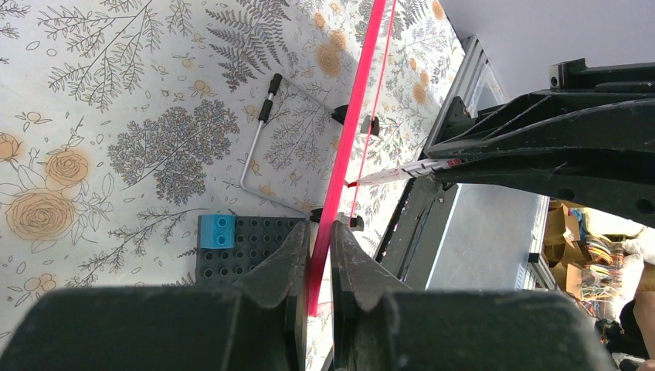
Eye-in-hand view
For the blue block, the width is 3cm.
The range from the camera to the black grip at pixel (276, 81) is 40cm.
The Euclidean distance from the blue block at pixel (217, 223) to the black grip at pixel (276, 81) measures 19cm.
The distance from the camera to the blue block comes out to 31cm.
